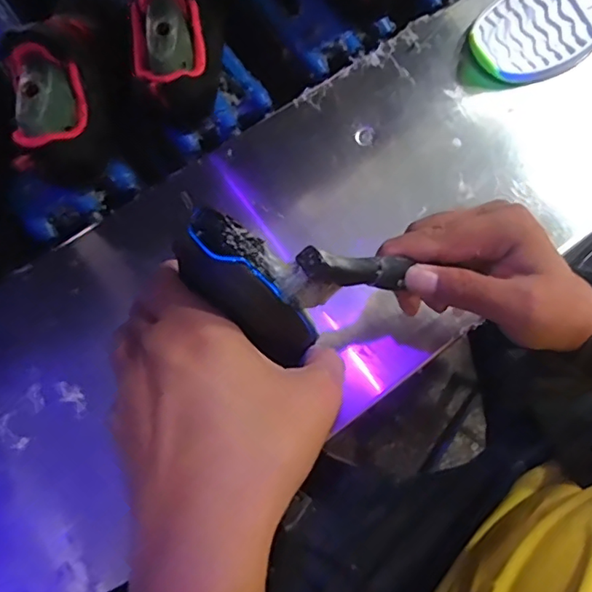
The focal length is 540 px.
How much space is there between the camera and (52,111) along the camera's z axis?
0.424 m

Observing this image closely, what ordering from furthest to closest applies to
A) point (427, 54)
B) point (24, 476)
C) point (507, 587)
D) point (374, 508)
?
point (374, 508) → point (427, 54) → point (24, 476) → point (507, 587)

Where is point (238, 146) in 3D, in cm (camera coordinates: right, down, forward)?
(-4.5, -12.4, 45.1)

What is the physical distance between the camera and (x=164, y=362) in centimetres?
24.0

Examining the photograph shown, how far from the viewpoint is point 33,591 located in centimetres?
39.5

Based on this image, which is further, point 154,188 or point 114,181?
point 114,181

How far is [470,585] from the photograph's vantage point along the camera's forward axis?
40.9 centimetres

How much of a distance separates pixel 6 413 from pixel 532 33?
0.515 meters

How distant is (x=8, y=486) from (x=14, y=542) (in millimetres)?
37

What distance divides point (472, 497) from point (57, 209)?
0.432m

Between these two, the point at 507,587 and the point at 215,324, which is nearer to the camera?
the point at 215,324

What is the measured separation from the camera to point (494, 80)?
1.462 feet

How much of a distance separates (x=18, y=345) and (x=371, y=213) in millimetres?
280

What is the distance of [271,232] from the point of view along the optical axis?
430 mm

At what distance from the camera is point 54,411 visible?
0.415m

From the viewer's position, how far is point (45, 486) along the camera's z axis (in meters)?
0.404

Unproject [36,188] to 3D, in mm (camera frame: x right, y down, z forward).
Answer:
(-211, -92, 482)

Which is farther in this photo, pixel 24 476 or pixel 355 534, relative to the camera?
pixel 355 534

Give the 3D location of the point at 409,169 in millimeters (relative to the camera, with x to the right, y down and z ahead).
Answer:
(96, -106, 437)

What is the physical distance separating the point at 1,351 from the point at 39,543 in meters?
0.136

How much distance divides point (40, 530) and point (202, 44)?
0.372m

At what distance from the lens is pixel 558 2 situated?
445 mm

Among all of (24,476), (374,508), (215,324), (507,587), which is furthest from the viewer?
(374,508)
